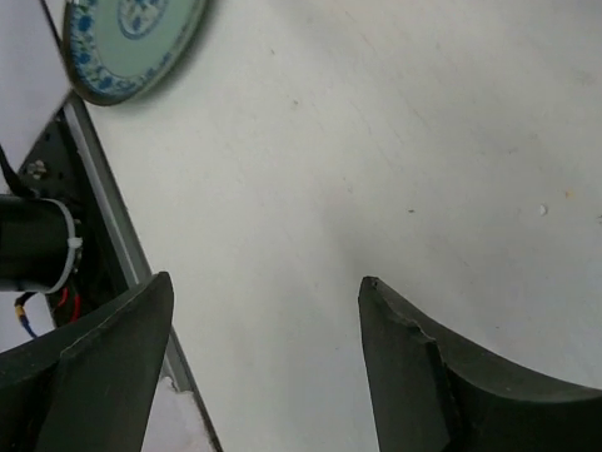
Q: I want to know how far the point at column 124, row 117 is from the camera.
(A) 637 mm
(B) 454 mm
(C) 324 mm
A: (C) 324 mm
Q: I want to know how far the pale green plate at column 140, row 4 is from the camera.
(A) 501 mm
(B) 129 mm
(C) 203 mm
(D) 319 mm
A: (D) 319 mm
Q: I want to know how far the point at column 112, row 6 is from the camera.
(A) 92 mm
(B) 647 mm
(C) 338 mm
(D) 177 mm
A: (C) 338 mm
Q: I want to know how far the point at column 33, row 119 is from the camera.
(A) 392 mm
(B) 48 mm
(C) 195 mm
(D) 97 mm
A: (A) 392 mm
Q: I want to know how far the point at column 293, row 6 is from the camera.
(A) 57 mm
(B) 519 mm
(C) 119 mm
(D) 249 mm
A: (D) 249 mm
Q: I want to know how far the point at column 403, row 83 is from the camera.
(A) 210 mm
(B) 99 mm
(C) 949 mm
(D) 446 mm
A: (A) 210 mm
